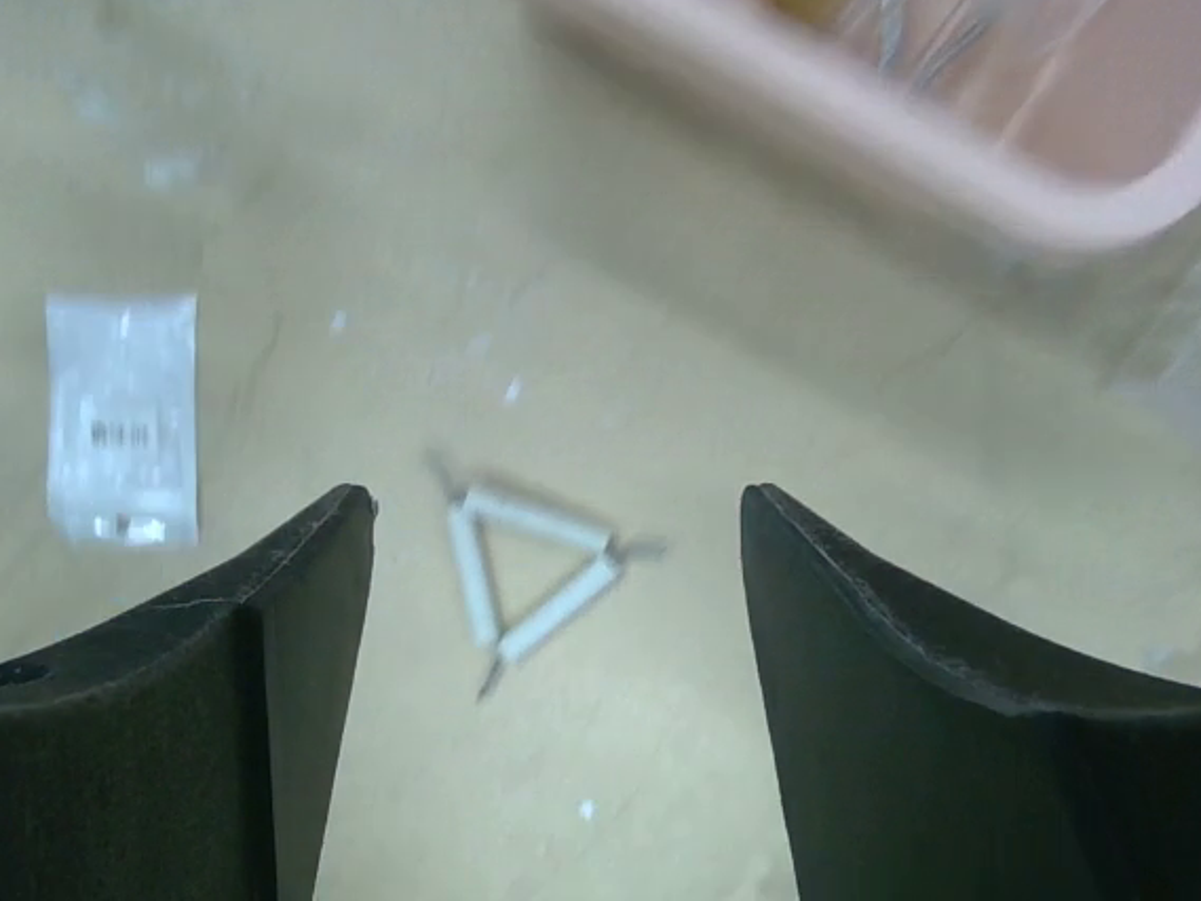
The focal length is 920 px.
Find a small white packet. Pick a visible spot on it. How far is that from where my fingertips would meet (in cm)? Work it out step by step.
Where the fingertips would meet: at (555, 503), depth: about 15.0 cm
Small white packet: at (123, 484), depth: about 35.5 cm
Ahead = object depth - fingertip depth = 35.5 - 15.0 = 20.5 cm
Right of the fingertips: about -17.1 cm
Down from the fingertips: about 1.4 cm
Distance = sqrt(ahead^2 + right^2 + down^2) = sqrt(20.5^2 + (-17.1)^2 + 1.4^2) = 26.7 cm
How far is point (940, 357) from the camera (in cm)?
33.3
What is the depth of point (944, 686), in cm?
7.1
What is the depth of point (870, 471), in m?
0.338
